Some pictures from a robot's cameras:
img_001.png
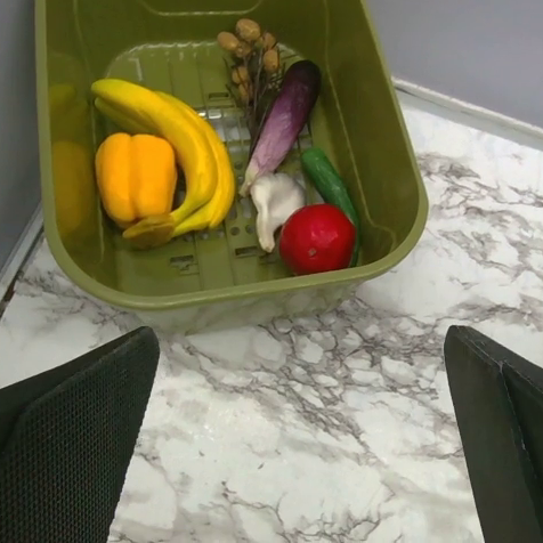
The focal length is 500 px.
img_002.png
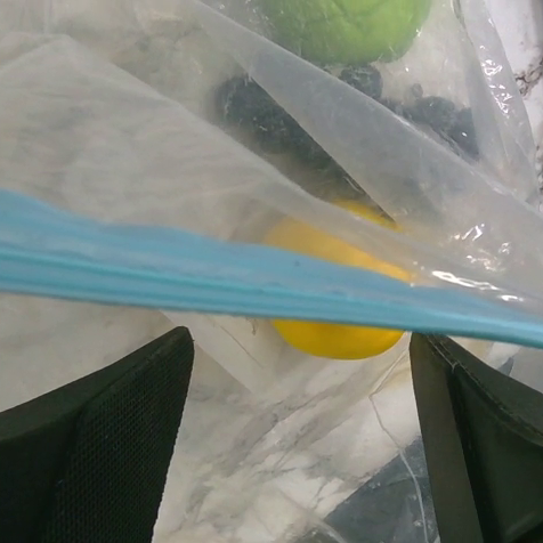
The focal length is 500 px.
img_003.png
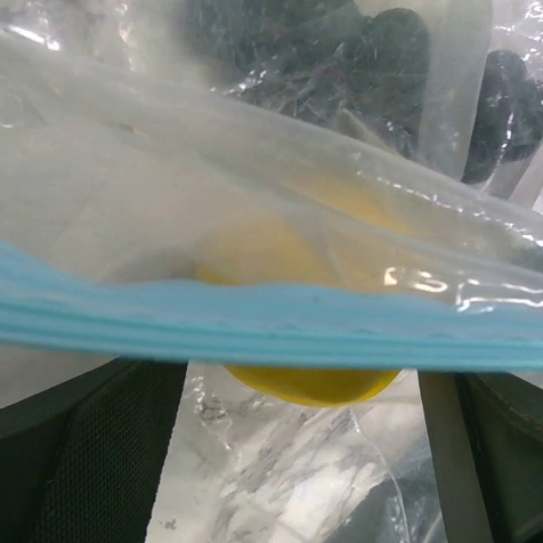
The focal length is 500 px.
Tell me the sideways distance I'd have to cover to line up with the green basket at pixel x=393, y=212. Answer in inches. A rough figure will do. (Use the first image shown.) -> 3 to the right
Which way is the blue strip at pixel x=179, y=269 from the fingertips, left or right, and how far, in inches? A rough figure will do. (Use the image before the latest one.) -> 2 to the left
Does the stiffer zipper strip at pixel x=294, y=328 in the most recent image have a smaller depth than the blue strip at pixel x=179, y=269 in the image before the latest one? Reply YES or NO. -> YES.
